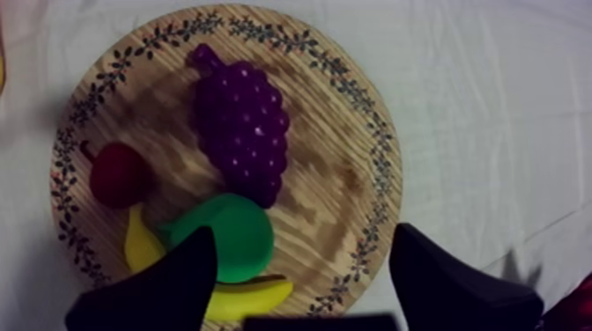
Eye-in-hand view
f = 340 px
distance camera the spot at (156, 252)

25.2 cm.

distance camera the spot at (44, 312)

24.3 cm.

distance camera the spot at (39, 43)

23.8 cm.

distance camera the spot at (577, 127)

45.1 cm.

